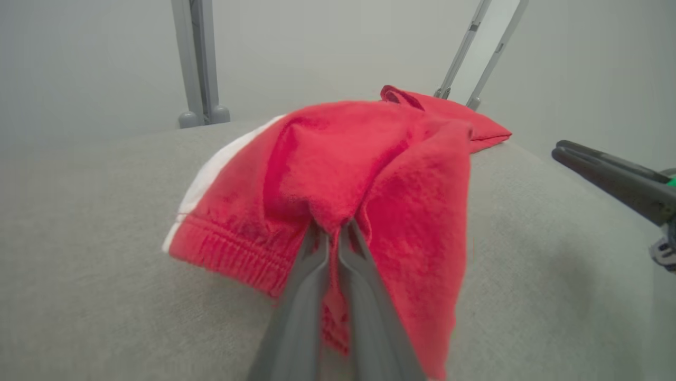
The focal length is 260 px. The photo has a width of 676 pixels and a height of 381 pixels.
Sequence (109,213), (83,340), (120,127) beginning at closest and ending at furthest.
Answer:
1. (83,340)
2. (109,213)
3. (120,127)

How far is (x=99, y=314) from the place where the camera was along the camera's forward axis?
5.48 inches

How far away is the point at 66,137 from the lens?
44.2 centimetres

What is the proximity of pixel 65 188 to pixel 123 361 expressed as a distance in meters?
0.166

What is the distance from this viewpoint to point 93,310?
5.50 inches

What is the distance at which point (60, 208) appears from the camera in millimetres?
185

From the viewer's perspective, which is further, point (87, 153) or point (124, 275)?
point (87, 153)

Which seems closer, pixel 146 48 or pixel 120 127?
pixel 146 48

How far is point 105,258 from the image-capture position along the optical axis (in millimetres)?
164

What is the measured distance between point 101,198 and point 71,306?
0.099 m

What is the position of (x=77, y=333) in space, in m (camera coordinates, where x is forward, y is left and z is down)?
(0.129, 0.140, 0.070)

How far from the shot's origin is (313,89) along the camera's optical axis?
2.449ft

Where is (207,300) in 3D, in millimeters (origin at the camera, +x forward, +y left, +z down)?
(161, 83, 62)

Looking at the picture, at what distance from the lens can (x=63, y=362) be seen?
11.8cm

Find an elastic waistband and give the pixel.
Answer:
(227,251)

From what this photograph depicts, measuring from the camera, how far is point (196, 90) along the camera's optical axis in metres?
0.557

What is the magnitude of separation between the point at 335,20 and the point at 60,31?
1.788 feet

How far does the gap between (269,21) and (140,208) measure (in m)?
0.533
